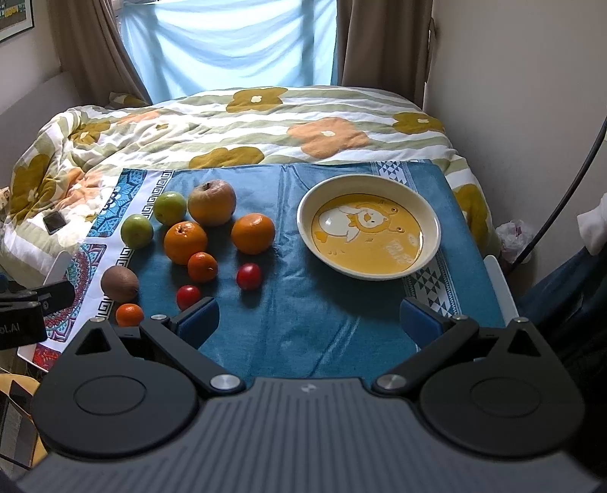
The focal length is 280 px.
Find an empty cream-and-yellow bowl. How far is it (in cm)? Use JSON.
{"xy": [428, 219], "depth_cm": 39.6}
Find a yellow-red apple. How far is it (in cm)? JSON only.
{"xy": [212, 202], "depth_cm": 38.4}
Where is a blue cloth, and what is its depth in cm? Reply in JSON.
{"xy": [304, 303], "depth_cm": 32.9}
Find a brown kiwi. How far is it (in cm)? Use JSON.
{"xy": [119, 284], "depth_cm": 30.7}
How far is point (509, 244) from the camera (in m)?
0.751
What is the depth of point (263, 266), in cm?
37.1
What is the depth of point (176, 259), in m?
0.350
